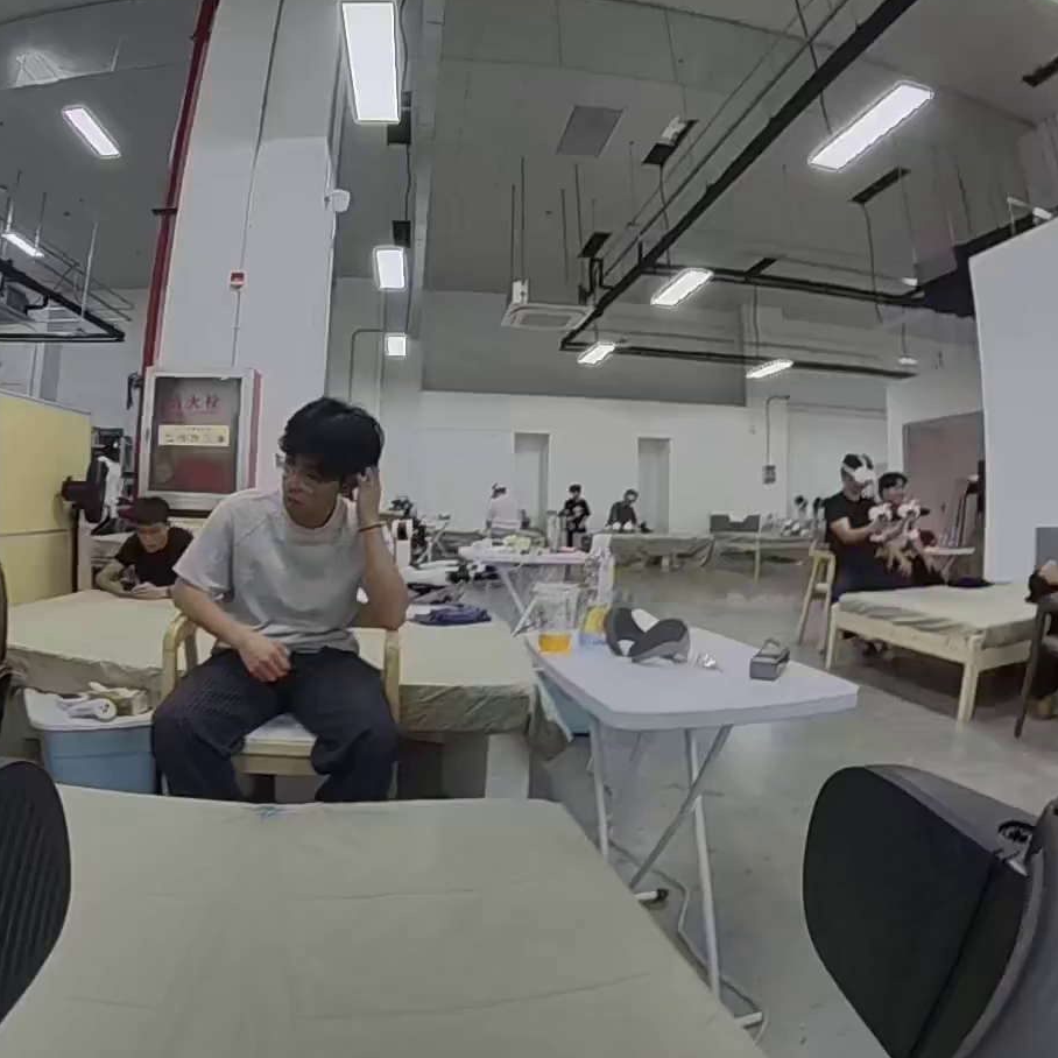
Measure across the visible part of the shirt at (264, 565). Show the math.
True size ≈ 44.6 cm
Edges: (183, 556), (363, 577)
Size in pixels = √((363 - 183)² + (577 - 556)²) = 181 px
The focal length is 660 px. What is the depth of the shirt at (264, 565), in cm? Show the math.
Distance = focal length × true size / size in pixels = 660 × 44.6 / 181 = 162.6 cm
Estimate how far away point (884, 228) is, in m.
8.19
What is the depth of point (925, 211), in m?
7.33
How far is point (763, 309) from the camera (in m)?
9.72
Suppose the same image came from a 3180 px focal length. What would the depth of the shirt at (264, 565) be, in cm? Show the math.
Distance = focal length × true size / size in pixels = 3180 × 44.6 / 181 = 783.6 cm
